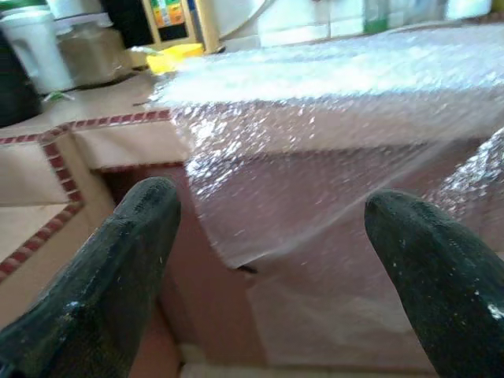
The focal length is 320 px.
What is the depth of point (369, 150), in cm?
39.6
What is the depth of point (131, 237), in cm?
6.9
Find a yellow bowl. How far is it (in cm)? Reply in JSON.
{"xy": [163, 63], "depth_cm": 55.2}
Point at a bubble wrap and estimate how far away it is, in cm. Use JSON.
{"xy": [294, 130], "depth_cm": 40.0}
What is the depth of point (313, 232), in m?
0.479
